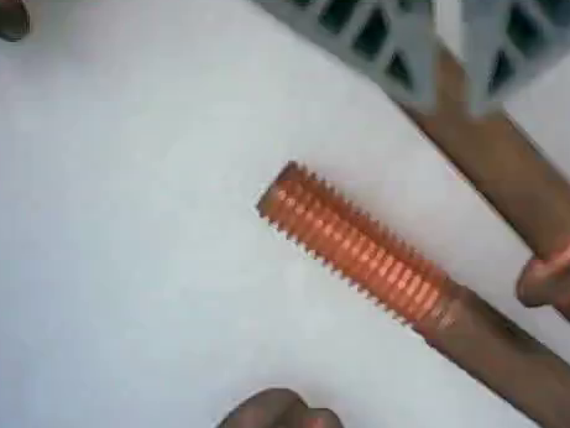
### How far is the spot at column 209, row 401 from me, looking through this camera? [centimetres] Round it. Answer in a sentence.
Measured from the camera, the spot at column 209, row 401 is 17 cm away.

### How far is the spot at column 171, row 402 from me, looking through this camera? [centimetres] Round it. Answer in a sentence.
Measured from the camera, the spot at column 171, row 402 is 17 cm away.

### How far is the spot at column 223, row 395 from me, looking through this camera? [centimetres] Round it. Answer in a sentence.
Measured from the camera, the spot at column 223, row 395 is 18 cm away.

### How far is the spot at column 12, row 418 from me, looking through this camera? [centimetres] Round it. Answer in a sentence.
Measured from the camera, the spot at column 12, row 418 is 17 cm away.

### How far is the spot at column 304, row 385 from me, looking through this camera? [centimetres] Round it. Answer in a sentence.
Measured from the camera, the spot at column 304, row 385 is 18 cm away.

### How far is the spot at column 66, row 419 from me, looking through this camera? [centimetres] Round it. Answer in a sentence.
Measured from the camera, the spot at column 66, row 419 is 17 cm away.

